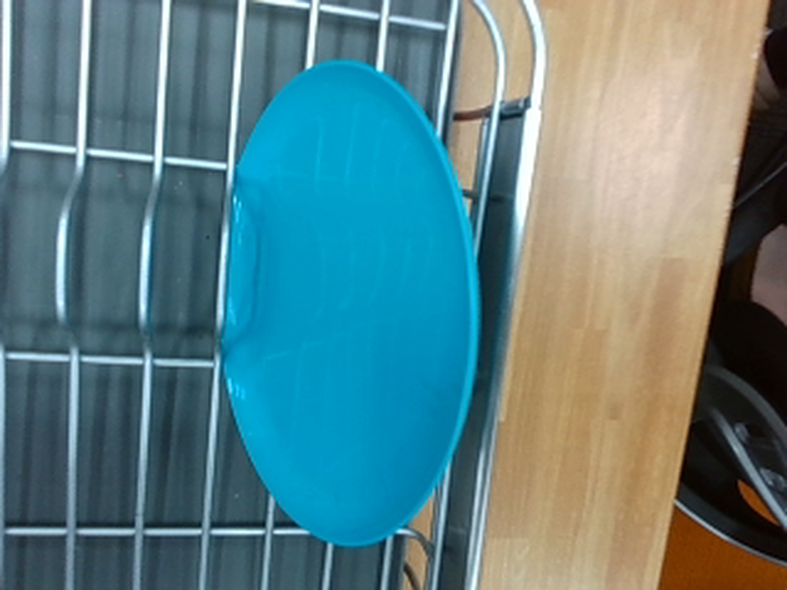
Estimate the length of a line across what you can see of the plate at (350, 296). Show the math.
Actual span ≈ 17.1 cm
Edge pixels: (339, 544), (364, 65)
Span in the image = √((364 - 339)² + (544 - 65)²) = 480 px
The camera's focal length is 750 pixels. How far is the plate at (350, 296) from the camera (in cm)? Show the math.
Depth = focal length × actual span / span in the image = 750 × 17.1 / 480 = 26.7 cm
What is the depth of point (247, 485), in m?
0.376
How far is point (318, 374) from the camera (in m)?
0.300
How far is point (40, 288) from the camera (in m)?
0.344
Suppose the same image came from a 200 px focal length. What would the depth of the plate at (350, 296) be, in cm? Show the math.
Depth = focal length × actual span / span in the image = 200 × 17.1 / 480 = 7.1 cm
